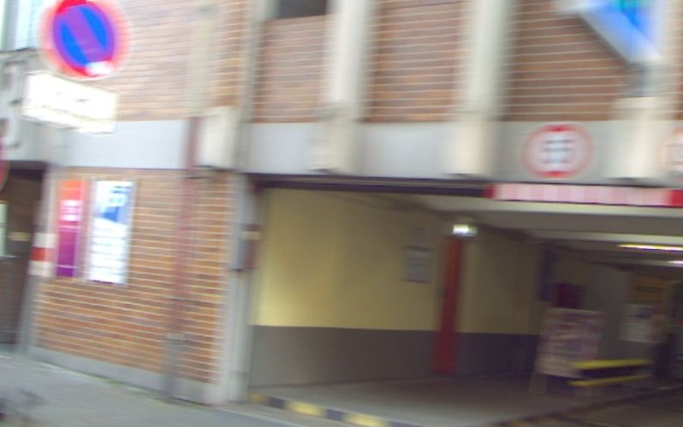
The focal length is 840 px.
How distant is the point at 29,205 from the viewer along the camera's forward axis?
11.0 m

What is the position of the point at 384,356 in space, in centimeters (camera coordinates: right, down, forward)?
(56, 176, 1071)

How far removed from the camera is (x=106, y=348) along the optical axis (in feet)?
29.0

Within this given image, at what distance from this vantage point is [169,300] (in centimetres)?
839

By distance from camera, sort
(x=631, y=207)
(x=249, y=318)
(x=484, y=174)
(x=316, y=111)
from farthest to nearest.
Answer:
(x=249, y=318)
(x=316, y=111)
(x=484, y=174)
(x=631, y=207)

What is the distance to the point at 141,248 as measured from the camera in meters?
8.65

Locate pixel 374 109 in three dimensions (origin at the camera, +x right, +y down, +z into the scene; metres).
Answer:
(0.29, -0.85, 7.43)

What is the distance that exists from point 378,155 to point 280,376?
2.96 m

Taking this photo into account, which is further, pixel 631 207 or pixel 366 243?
pixel 366 243

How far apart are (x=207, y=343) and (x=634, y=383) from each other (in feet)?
23.1

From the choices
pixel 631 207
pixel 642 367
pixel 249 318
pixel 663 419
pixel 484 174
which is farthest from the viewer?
pixel 642 367

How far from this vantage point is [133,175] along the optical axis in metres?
8.88

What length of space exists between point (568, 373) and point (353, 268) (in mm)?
3099

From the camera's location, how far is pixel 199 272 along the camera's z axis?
8139 mm

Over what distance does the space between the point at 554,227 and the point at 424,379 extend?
280 cm

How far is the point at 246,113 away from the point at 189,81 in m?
0.77

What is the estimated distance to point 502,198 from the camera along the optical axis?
6436 mm

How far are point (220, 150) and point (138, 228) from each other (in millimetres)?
1411

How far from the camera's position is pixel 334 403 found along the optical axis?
326 inches

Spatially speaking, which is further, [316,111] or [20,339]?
[20,339]

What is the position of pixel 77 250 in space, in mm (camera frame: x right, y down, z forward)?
(-2812, 400, 9278)

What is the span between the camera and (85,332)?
29.6 ft

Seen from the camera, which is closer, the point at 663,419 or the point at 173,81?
the point at 173,81
